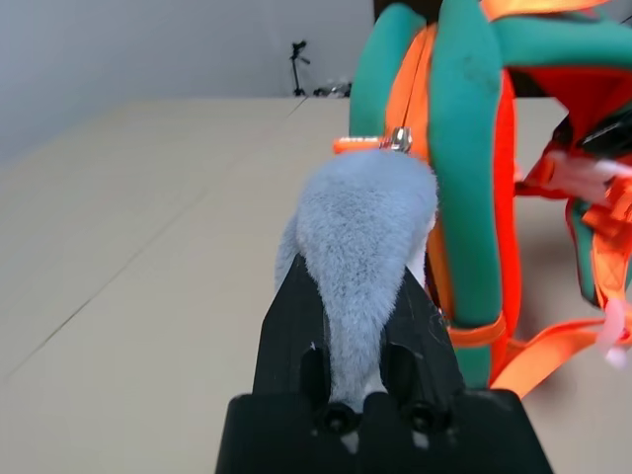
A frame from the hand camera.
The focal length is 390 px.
Which has the lower depth value, the spot at x=190, y=369 or the spot at x=608, y=42?
[A] the spot at x=608, y=42
[B] the spot at x=190, y=369
A

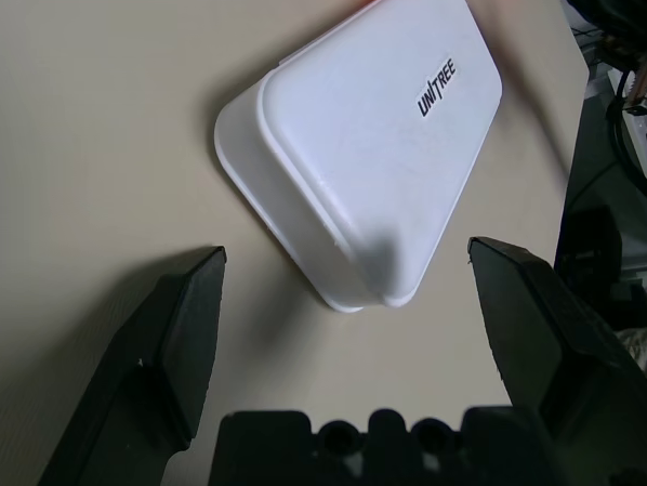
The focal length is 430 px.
Which has the lower depth value, the spot at x=70, y=22 or the spot at x=509, y=91?
[A] the spot at x=509, y=91
[B] the spot at x=70, y=22
B

